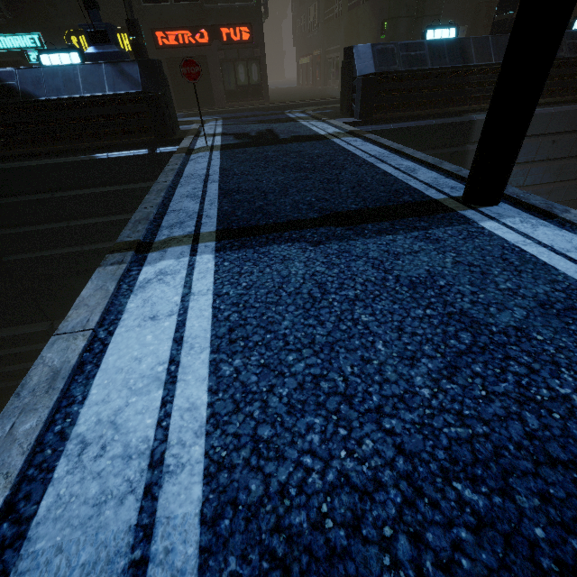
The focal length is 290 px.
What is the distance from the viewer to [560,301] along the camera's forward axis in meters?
2.02

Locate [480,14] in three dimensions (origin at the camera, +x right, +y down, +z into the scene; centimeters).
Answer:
(1123, -1596, 1683)

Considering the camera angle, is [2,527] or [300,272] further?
[300,272]

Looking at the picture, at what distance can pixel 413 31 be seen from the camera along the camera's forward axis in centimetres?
1217

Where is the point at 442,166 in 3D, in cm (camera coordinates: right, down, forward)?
(252, -201, 474)

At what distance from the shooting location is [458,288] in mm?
2207

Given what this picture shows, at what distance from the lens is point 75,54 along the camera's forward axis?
28.5 ft

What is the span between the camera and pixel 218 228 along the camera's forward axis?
3375mm

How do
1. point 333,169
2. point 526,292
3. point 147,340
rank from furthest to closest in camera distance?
point 333,169
point 526,292
point 147,340

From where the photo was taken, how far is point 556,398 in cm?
146

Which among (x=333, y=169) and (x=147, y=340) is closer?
(x=147, y=340)

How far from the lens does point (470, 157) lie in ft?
34.8

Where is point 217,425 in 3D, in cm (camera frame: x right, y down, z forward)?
(-36, 69, 145)

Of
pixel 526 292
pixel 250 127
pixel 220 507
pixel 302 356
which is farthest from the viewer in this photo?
pixel 250 127

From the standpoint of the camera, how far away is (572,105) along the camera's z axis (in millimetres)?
10391

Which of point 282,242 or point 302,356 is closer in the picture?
point 302,356

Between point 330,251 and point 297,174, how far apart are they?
8.95ft

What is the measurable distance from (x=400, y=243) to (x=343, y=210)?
1015mm

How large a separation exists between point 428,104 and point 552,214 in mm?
8955

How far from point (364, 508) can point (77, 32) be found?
73.8 feet

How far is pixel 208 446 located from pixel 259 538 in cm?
44

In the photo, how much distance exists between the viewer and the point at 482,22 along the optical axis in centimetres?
1700

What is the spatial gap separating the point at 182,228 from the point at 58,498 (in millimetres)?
2732
